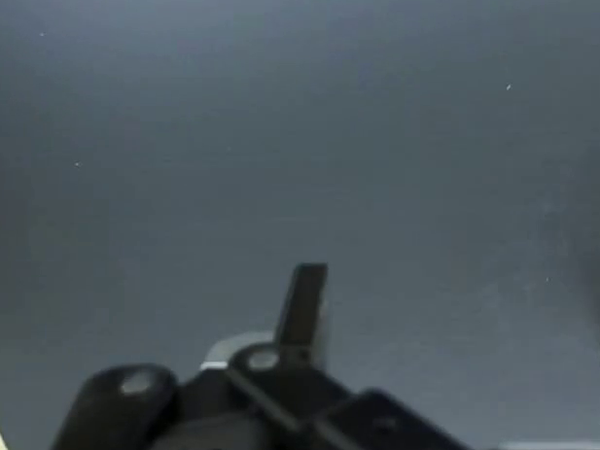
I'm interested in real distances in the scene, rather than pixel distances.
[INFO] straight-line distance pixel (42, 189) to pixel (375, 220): 11.9 inches
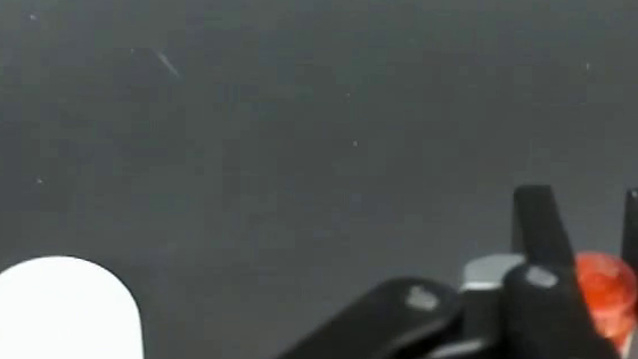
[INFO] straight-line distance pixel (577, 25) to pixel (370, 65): 3.5 inches
